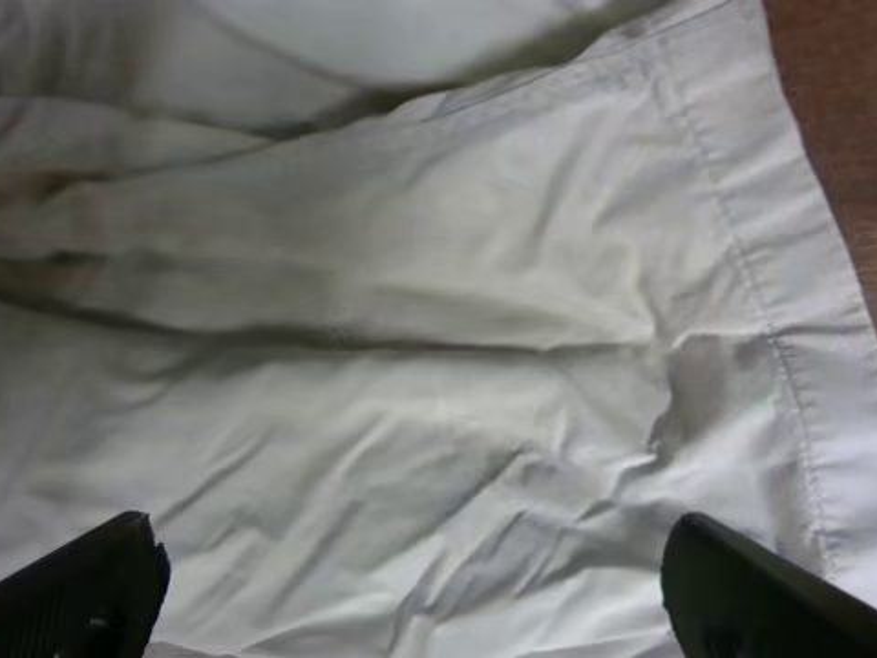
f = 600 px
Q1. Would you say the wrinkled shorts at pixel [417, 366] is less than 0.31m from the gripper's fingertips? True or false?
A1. true

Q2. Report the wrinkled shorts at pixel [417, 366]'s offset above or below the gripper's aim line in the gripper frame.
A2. 0.043m down

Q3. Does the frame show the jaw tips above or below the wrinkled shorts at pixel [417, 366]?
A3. below

